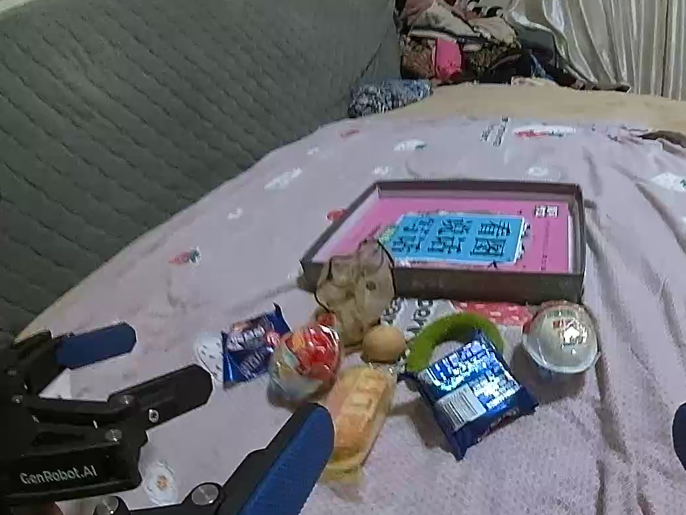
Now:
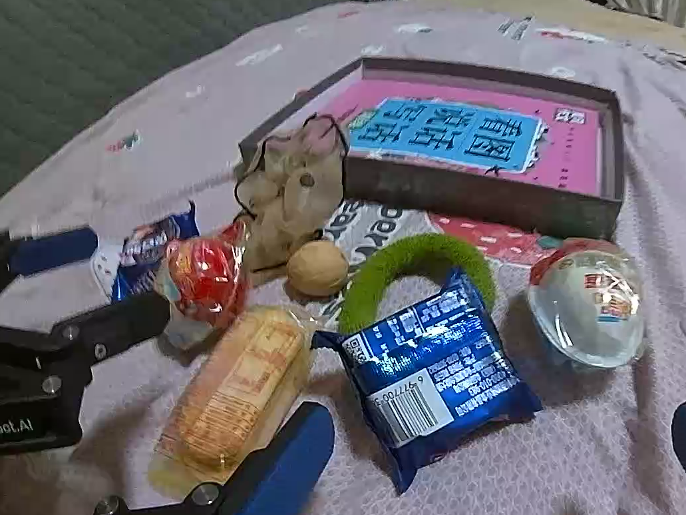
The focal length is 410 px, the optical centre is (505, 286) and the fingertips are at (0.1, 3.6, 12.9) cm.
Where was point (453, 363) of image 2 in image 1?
[482, 380]
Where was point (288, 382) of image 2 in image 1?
[382, 405]
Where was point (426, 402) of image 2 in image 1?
[470, 402]
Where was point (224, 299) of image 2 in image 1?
[330, 363]
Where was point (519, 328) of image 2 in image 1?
[520, 362]
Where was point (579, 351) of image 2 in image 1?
[554, 365]
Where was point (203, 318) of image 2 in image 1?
[315, 376]
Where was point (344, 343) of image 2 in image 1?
[418, 375]
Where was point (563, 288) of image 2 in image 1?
[541, 332]
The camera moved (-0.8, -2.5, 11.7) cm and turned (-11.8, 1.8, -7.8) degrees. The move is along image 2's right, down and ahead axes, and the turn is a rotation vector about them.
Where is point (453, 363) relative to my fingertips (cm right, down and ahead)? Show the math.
In image 1: (482, 380)
Lens distortion: small
Corrected for the turn = (482, 380) rotated by (11.8, -1.8, 7.8) degrees = (463, 290)
Parallax in y = 290 - 363 = -73 px
Pixels from centre = 290 - 286 = 4 px
Depth = (focal length * move down - pixels from centre * move ahead) / parallax = (410 * (-2.5) - 4 * 11.7) / (-73) = (-1025 - 46.8) / (-73) = -1071.8 / (-73) = 14.7 cm
Right of the camera = (x - centre x) * depth / focal length = (453 - 505) * 14.7 / 410 = -1.9 cm
Down from the camera = (y - centre y) * depth / focal length = (363 - 286) * 14.7 / 410 = 2.8 cm
Offset = (right, down, depth) - fingertips = (-1.9, 2.8, 14.7) - (0.1, 3.6, 12.9) = (-2.0, -0.8, 1.8) cm
Is that point where the fingertips would close? no
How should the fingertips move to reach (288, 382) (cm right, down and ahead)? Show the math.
In image 1: (382, 405)
Lens distortion: significant, but it mostly cancels in the depth
Corrected for the turn = (382, 405) rotated by (11.8, -1.8, 7.8) degrees = (363, 300)
Parallax in y = 300 - 382 = -82 px
Pixels from centre = 300 - 286 = 14 px
Depth = (focal length * move down - pixels from centre * move ahead) / parallax = (410 * (-2.5) - 14 * 11.7) / (-82) = (-1025 - 163.8) / (-82) = -1188.8 / (-82) = 14.5 cm
Right of the camera: about -8.8 cm
Down from the camera: about 3.9 cm
Offset = (right, down, depth) - fingertips = (-8.8, 3.9, 14.5) - (0.1, 3.6, 12.9) = (-8.9, 0.3, 1.6) cm
Is that point where the fingertips would close? no
